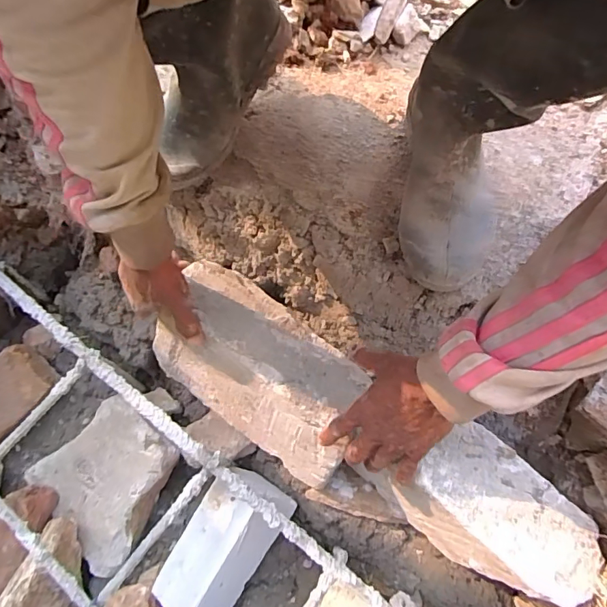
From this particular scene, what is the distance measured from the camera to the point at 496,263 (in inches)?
21.57

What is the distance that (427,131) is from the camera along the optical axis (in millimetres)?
505

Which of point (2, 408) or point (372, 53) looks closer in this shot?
point (372, 53)

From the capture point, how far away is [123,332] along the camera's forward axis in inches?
30.75

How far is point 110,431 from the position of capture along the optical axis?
74.5 centimetres

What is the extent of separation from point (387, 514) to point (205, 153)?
0.571 meters

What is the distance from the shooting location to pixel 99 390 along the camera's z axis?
84.9 centimetres

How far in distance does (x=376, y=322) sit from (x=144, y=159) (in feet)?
1.087

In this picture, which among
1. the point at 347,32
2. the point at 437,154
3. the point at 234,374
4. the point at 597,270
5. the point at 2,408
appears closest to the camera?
the point at 597,270

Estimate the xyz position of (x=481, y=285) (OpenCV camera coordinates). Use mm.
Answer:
(204, -21, 535)

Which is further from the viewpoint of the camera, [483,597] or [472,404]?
[483,597]

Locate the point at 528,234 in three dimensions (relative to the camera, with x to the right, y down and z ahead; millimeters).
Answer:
(270, -83, 557)

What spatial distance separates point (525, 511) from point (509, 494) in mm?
22

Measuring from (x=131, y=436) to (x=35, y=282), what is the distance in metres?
0.350

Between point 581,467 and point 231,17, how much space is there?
0.651 metres

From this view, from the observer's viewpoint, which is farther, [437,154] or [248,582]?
[248,582]

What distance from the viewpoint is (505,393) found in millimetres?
335

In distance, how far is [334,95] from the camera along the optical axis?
66.8cm

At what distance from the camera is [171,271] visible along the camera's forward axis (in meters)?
0.499

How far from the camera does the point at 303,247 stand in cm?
60.6

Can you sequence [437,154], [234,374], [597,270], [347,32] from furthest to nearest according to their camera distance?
[347,32], [234,374], [437,154], [597,270]

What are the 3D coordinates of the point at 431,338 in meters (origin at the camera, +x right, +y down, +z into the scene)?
(0.157, 0.043, 0.572)

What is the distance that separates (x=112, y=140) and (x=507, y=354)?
1.122ft
